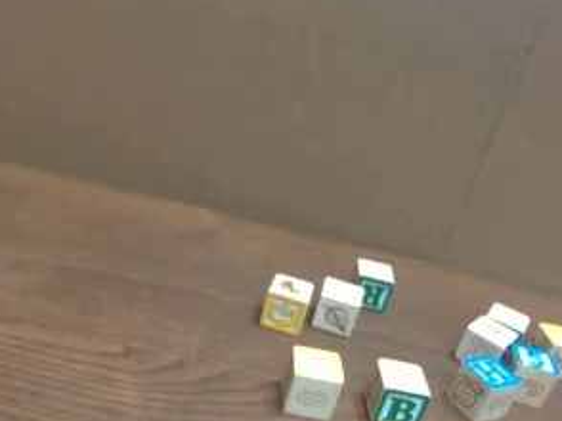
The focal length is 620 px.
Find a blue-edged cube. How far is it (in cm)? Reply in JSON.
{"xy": [482, 389], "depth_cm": 40.7}
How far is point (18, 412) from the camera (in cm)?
33.9
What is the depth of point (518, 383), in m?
0.41
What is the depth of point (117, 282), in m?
0.48
